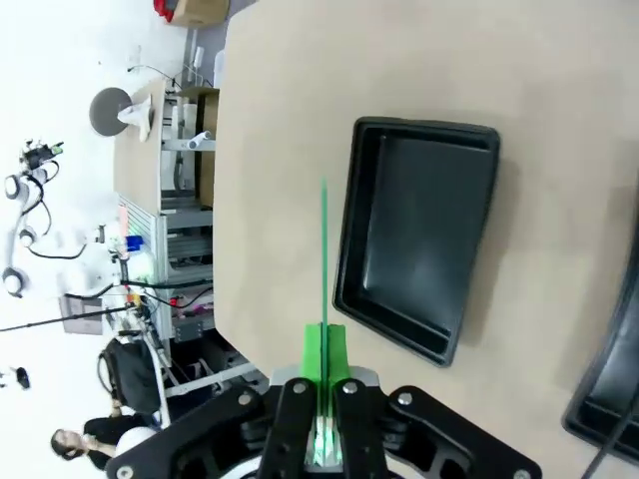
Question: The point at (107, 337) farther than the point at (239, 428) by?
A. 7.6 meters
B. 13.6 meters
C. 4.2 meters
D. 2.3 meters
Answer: D

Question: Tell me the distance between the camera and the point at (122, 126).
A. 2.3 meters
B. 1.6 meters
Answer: B

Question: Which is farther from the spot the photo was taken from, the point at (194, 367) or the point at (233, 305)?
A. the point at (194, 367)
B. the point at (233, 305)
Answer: A

